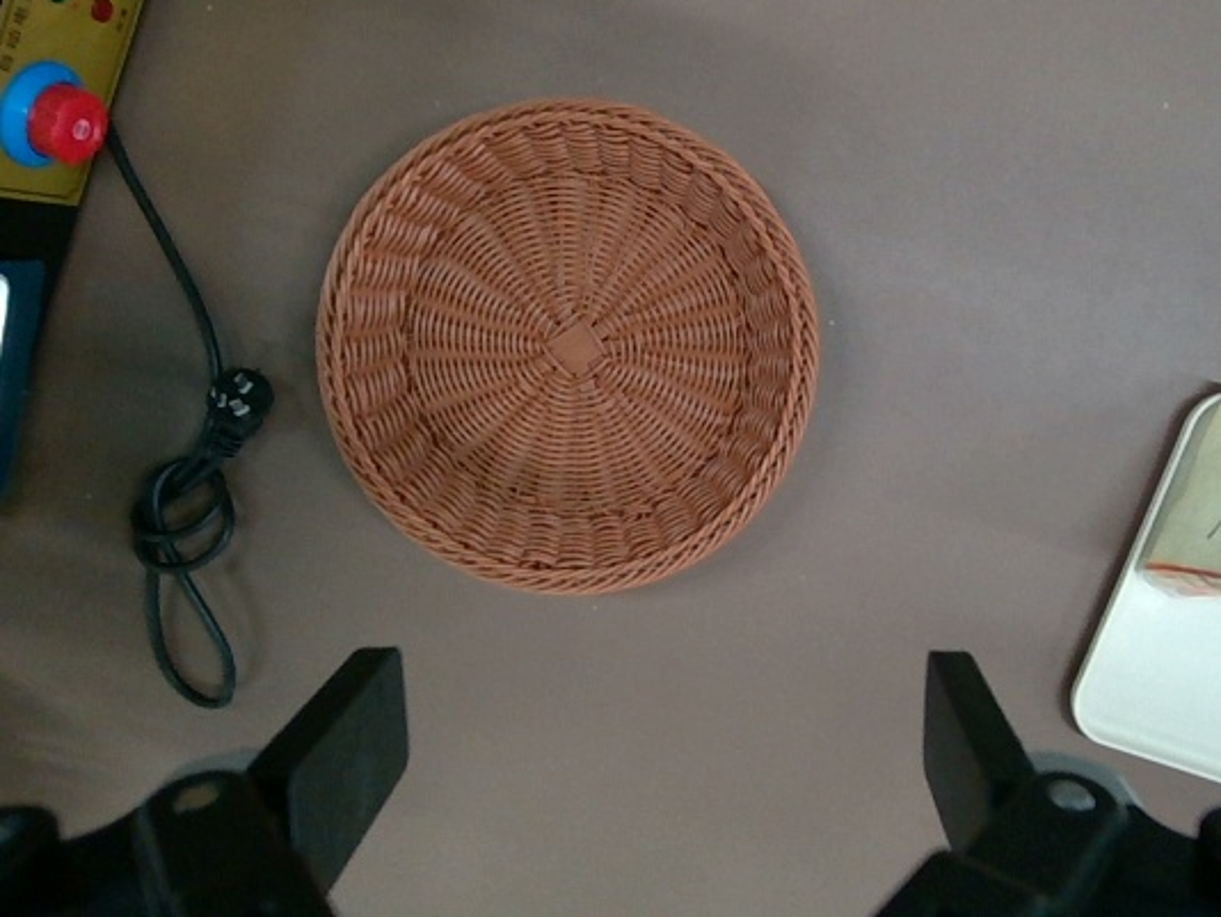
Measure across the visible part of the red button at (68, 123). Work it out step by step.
True size ≈ 4.2 cm
Edges: (51, 158), (86, 89)
Apparent size = √((86 − 51)² + (158 − 89)²) = 77 px
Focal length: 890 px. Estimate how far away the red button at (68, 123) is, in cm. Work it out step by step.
Distance = focal length × true size / apparent size = 890 × 4.2 / 77 = 48.5 cm
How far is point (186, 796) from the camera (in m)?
0.10
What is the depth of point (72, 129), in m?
0.47
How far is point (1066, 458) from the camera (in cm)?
60.5
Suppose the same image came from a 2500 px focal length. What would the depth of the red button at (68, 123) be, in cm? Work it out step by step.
Distance = focal length × true size / apparent size = 2500 × 4.2 / 77 = 136.4 cm
